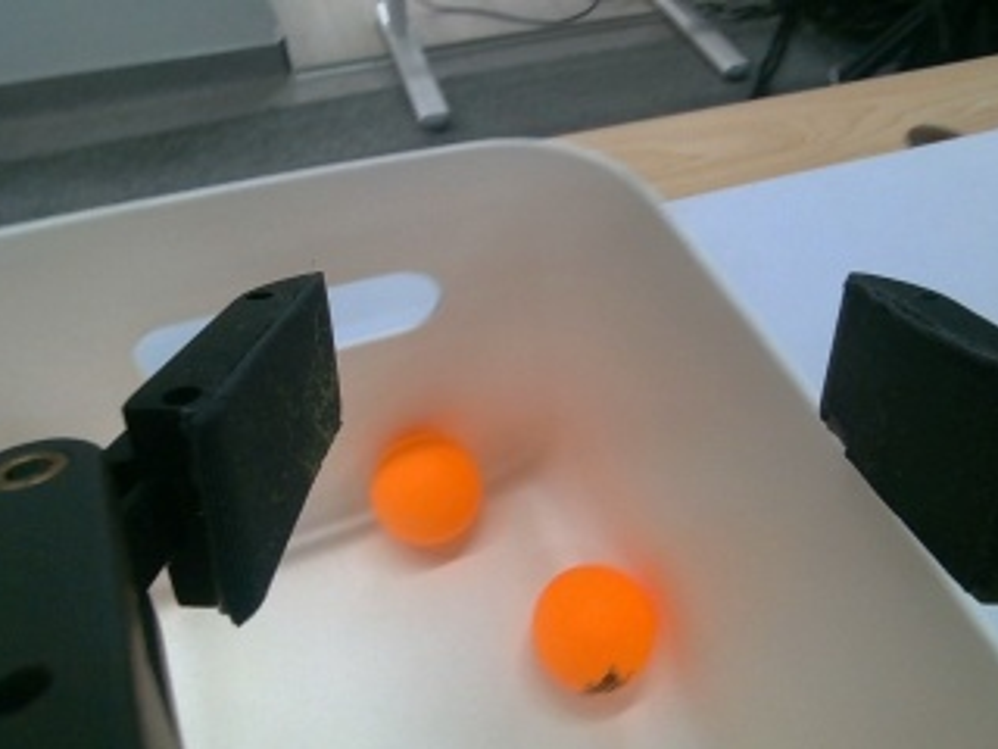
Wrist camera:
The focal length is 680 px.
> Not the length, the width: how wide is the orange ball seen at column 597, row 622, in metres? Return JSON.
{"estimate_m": 0.04}
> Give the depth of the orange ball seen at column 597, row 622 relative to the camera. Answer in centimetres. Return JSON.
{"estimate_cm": 21}
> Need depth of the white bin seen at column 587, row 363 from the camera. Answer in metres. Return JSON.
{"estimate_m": 0.22}
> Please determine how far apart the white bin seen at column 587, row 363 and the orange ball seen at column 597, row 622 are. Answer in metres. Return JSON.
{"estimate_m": 0.08}
